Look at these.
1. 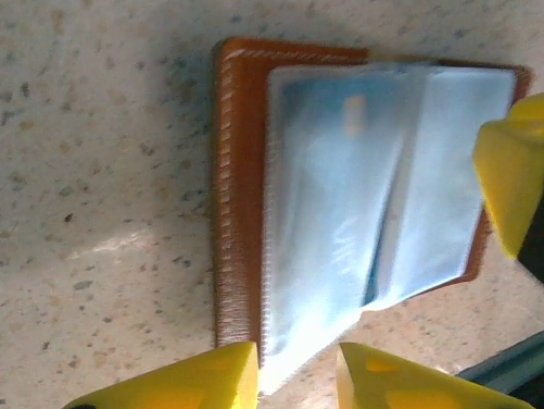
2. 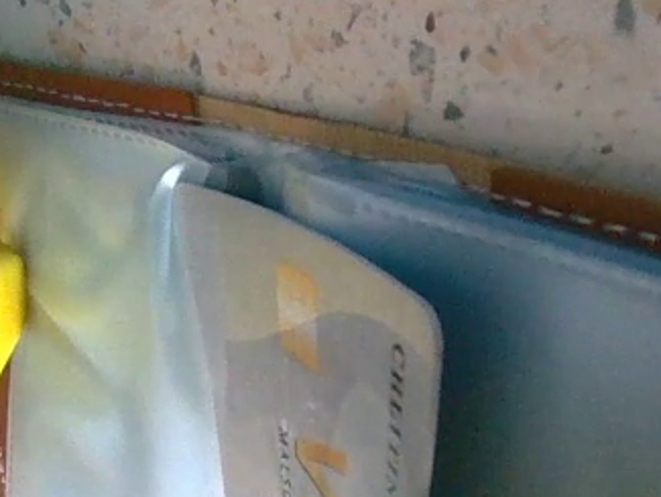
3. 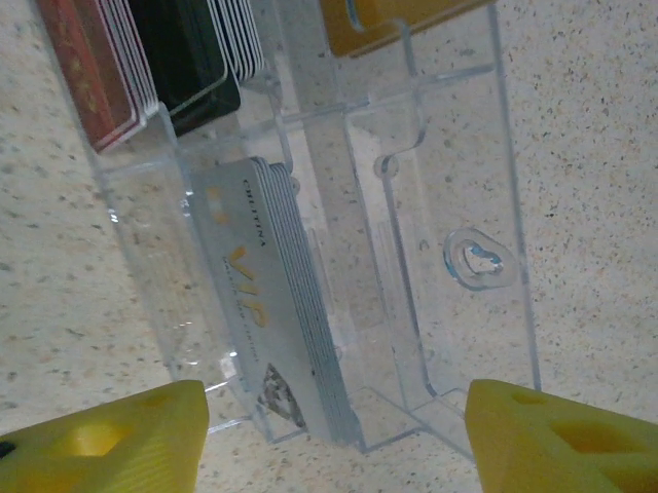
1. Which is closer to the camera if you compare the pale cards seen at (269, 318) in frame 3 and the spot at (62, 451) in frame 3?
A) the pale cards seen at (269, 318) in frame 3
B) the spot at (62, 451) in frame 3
B
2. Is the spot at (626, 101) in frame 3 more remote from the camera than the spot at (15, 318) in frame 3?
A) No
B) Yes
B
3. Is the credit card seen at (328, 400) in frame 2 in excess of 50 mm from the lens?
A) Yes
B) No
A
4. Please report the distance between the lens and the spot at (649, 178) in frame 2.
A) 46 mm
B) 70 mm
B
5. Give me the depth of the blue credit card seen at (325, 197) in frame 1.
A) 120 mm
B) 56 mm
A
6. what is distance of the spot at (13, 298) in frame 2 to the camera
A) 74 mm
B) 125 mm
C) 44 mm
B
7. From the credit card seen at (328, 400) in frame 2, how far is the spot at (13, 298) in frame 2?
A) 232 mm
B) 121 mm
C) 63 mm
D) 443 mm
C
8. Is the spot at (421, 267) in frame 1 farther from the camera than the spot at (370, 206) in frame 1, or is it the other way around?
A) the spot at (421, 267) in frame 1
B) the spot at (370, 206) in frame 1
A
